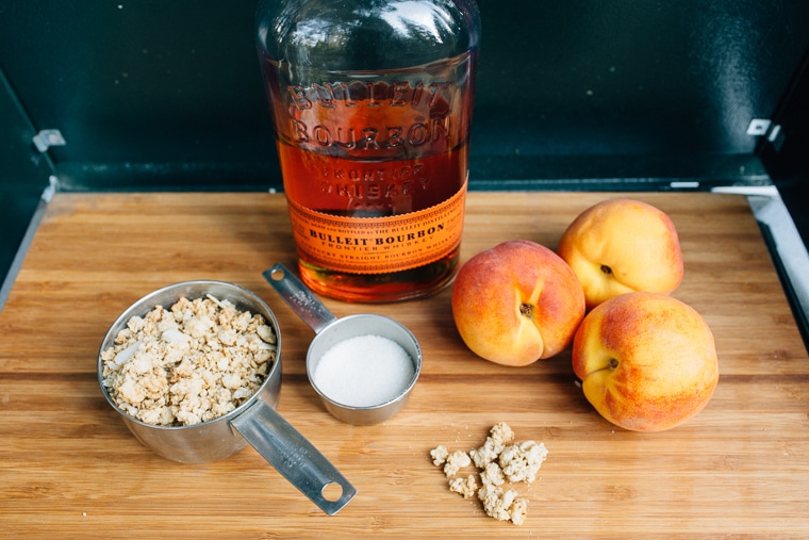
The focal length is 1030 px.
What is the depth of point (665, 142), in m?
0.673
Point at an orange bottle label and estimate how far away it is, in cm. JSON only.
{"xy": [378, 236], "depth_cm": 55.7}
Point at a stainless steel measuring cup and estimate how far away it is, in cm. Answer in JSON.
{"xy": [242, 418], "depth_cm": 49.4}
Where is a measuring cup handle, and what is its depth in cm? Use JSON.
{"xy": [293, 456], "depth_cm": 48.6}
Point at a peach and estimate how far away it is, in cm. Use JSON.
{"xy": [645, 361], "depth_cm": 49.8}
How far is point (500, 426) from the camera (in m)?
0.528
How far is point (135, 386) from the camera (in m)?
0.495
